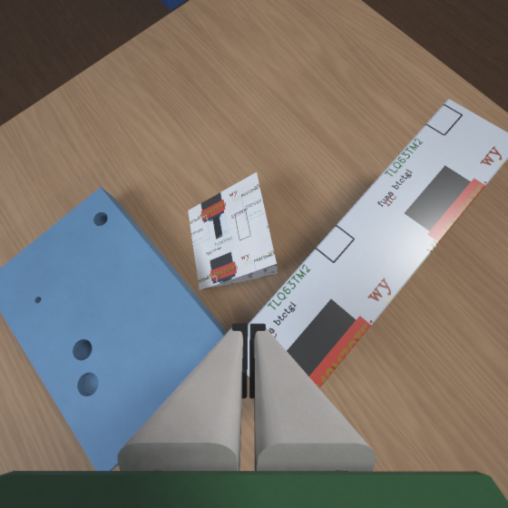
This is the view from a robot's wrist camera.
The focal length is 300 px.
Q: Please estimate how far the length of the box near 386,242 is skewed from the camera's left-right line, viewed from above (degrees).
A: approximately 48 deg
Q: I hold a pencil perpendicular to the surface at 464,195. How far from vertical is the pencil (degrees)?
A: approximately 0 deg
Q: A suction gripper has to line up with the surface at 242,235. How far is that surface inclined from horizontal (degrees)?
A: approximately 30 deg
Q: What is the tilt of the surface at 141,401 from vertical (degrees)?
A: approximately 90 deg
